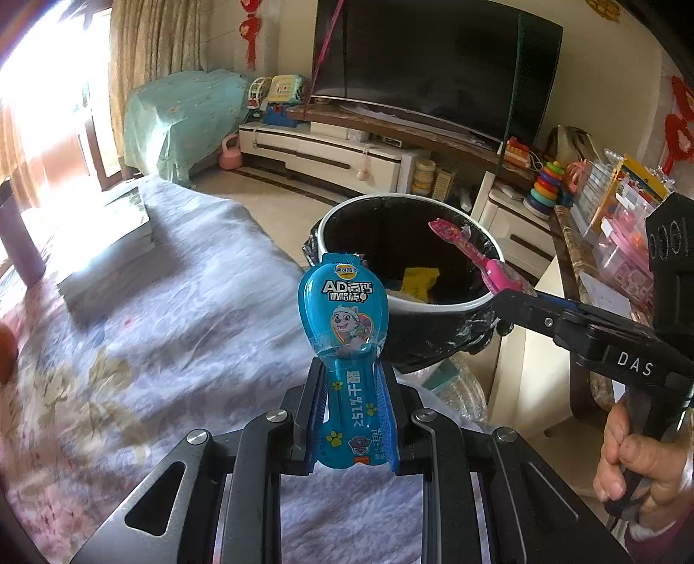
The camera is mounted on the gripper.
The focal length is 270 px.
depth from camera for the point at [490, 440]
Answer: 6.7 centimetres
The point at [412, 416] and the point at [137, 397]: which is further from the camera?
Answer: the point at [137, 397]
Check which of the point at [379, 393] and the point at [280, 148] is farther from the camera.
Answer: the point at [280, 148]
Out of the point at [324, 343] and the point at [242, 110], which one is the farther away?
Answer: the point at [242, 110]
